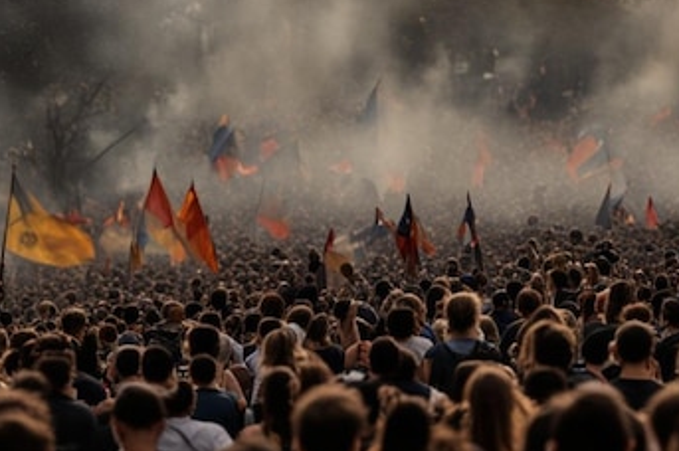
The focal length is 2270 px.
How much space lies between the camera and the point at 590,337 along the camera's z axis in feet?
38.7

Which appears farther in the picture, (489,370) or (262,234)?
(262,234)

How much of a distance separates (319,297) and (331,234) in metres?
3.99

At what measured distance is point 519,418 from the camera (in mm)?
8065

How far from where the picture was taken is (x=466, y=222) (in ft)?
99.5

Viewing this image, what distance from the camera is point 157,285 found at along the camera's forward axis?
27556 millimetres

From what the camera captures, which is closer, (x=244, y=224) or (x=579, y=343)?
(x=579, y=343)

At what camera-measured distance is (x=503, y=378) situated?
26.4 ft

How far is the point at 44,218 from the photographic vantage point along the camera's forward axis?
2381 cm

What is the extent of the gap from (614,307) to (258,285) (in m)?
10.5

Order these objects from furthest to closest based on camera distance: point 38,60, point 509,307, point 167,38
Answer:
point 167,38 → point 38,60 → point 509,307

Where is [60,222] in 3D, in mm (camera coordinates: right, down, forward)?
(-2902, -31, 23715)

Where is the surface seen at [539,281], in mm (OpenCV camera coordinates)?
(1574, 444, 17817)

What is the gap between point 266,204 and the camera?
3913 centimetres

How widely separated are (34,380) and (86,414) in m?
0.48

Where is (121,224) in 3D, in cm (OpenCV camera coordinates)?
(-388, -2, 4064)

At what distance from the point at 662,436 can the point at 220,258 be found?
3296cm

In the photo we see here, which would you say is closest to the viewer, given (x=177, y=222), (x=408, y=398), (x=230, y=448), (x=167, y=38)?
(x=230, y=448)

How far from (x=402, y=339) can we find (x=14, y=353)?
2365 mm

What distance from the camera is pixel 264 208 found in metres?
38.9

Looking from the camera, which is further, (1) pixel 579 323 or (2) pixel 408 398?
(1) pixel 579 323

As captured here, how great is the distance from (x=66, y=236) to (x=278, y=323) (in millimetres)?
9284

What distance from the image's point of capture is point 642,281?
20.7 metres
